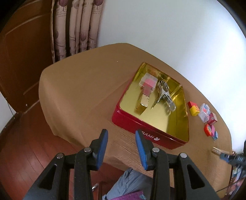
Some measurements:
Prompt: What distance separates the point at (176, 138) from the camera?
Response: 15.3 cm

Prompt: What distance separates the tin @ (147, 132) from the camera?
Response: 16.9 cm

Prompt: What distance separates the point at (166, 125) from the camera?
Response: 22.8 cm

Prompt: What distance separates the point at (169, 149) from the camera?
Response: 18.8 cm

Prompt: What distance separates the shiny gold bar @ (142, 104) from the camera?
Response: 21.3 cm

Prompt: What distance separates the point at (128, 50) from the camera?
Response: 46.0 cm

